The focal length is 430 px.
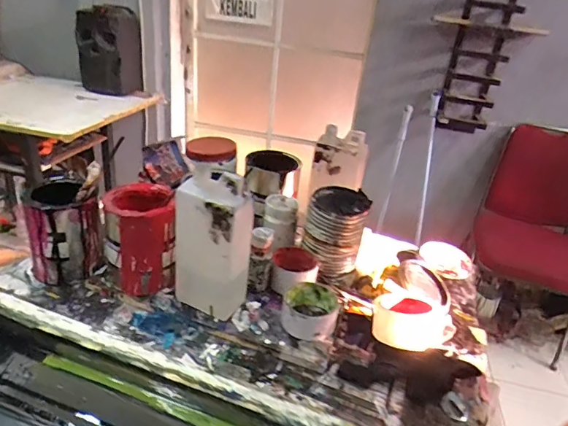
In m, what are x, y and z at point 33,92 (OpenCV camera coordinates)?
(-1.092, -0.528, 1.896)

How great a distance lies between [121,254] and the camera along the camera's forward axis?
0.639 metres

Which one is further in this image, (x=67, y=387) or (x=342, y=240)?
(x=342, y=240)

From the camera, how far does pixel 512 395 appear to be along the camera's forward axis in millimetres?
1632

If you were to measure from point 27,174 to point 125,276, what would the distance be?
3.789 feet

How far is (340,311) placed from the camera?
0.680 meters

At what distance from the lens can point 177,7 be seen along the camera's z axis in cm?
200.9

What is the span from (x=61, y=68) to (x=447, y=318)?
6.621ft

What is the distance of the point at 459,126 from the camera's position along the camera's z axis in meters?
1.937

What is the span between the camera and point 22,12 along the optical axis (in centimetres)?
191.4

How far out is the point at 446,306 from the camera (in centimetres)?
75.4

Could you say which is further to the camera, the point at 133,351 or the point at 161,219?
the point at 161,219

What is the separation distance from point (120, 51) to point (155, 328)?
62.79 inches

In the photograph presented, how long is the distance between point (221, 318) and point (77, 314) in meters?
0.218

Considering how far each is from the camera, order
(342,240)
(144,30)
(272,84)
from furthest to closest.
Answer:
1. (272,84)
2. (144,30)
3. (342,240)

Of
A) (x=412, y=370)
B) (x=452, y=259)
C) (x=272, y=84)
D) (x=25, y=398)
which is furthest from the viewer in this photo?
(x=272, y=84)

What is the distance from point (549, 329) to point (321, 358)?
1755 millimetres

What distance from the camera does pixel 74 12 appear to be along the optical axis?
182.5 cm

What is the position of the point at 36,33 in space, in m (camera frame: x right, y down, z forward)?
(-1.119, -0.809, 1.960)

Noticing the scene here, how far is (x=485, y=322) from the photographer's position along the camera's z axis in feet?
6.324

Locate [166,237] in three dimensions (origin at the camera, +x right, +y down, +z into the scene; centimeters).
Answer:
(-17.8, 3.7, 65.6)

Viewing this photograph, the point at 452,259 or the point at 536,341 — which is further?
the point at 536,341

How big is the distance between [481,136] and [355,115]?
59.5cm
